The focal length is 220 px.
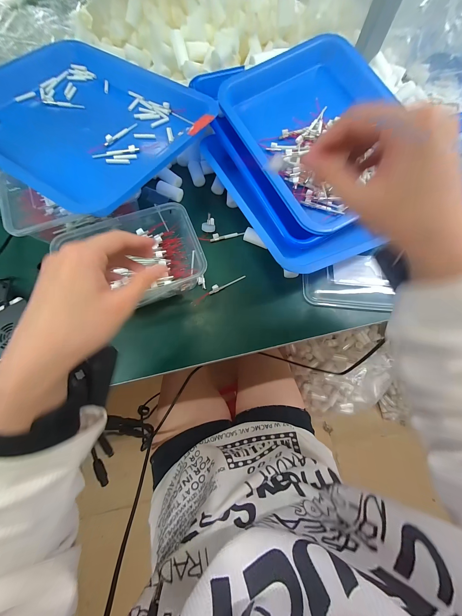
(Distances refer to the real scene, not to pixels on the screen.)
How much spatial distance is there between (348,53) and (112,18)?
0.390 m

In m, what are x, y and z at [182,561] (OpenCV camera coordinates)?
(-0.057, 0.298, 0.256)

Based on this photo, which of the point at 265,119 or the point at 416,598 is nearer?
the point at 416,598

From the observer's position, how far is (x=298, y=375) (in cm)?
67.8

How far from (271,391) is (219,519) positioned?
0.923 ft

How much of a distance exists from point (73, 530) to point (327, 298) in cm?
38.4

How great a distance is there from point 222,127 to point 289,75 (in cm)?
13.7

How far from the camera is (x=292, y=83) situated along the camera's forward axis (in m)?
0.340

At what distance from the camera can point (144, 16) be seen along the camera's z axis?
1.144ft

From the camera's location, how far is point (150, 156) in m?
0.308

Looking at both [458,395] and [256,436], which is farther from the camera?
[256,436]

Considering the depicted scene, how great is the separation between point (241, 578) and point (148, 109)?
59.3 cm

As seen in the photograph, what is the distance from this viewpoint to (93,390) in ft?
0.668

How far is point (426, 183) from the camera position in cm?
12.9

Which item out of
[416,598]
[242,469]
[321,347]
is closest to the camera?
[416,598]

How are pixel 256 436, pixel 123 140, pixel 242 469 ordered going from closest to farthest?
pixel 123 140
pixel 242 469
pixel 256 436

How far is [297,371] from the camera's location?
26.62 inches

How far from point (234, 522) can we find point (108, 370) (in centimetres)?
26.8

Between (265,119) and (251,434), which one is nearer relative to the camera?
(265,119)

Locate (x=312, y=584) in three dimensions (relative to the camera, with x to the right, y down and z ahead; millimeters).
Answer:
(65, 220, 173)

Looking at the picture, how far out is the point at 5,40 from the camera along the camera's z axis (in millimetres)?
374

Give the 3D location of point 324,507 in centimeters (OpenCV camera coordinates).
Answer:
(12.2, 26.0, 28.3)

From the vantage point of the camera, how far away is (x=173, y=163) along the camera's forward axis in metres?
0.383
